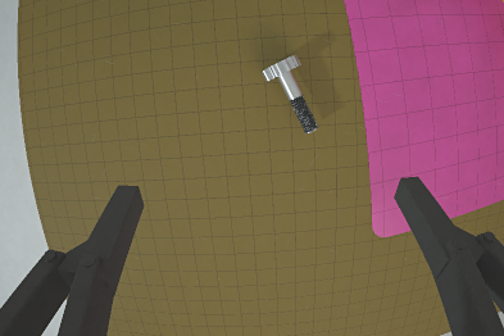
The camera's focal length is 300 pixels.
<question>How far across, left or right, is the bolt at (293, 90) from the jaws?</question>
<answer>Right by 0.9 in</answer>
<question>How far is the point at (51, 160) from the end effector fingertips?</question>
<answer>Roughly 9.1 in</answer>
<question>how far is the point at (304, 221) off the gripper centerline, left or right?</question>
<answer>Right by 1.6 in</answer>
